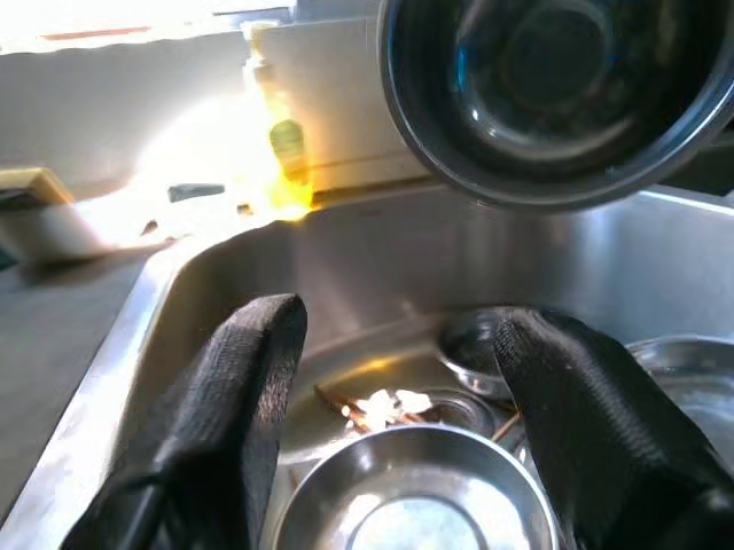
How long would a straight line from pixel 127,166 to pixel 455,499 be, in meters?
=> 0.481 m.
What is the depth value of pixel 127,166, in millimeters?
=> 523 mm.
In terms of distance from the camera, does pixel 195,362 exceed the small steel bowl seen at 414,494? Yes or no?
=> No.
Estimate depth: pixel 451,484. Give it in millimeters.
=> 380 mm.
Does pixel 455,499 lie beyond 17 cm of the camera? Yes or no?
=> Yes.
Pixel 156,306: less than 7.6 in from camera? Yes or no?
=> No.
